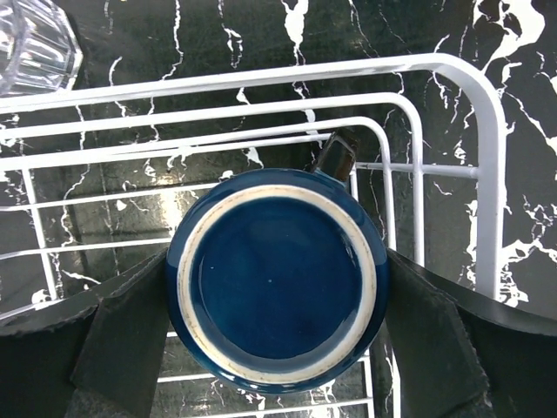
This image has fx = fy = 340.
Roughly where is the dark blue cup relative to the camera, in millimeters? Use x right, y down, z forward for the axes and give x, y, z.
-2, 21, 117
